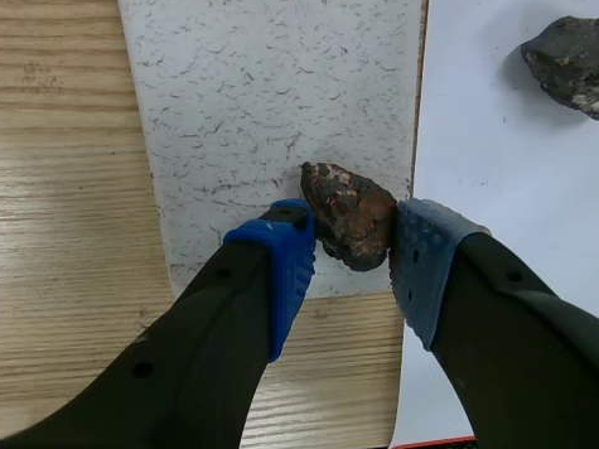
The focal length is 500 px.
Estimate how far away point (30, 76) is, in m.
0.111
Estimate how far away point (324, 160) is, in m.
0.115
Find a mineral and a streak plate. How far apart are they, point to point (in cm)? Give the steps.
Mineral: pixel (347, 213), depth ≈ 12.5 cm
Streak plate: pixel (267, 64), depth ≈ 10.4 cm
Offset in the image plane ≈ 3.6 cm
Depth offset = 12.5 − 10.4 = 2.1 cm
Straight-line distance = √(offset in the image plane² + depth offset²) = √(3.6² + 2.1²) = 4.2 cm
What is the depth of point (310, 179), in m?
0.117
